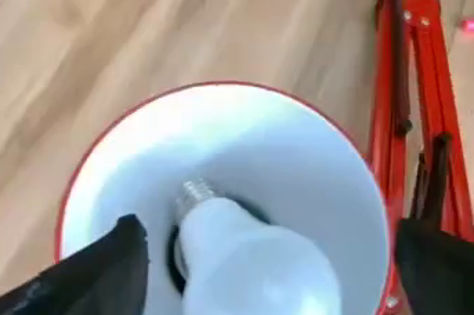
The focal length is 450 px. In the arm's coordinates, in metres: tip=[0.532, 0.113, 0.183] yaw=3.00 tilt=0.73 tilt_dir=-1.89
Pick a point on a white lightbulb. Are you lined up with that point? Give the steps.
White lightbulb: at (260, 290)
Where the gripper would land if lowered straight down: (246, 259)
Error right in the image ≈ 0.005 m
Error up in the image ≈ -0.010 m
Image right, in the arm's axes = (cos(yaw), sin(yaw)) = (cos(3.00), sin(3.00)) = (-0.990, 0.141)
Image up, in the arm's axes = (-sin(yaw), cos(yaw)) = (-0.141, -0.990)
Move = error right × image right + error up × image up = 0.005 × (-0.990, 0.141) + (-0.010) × (-0.141, -0.990) = (-0.004, 0.011) m
Goal = tip + move = (0.532, 0.113) + (-0.004, 0.011) = (0.528, 0.124) m
Length of the move = √((-0.004)² + 0.011²) = 0.012 m
Lined up (within 0.02 m)? 0.012 < 0.02, so yes
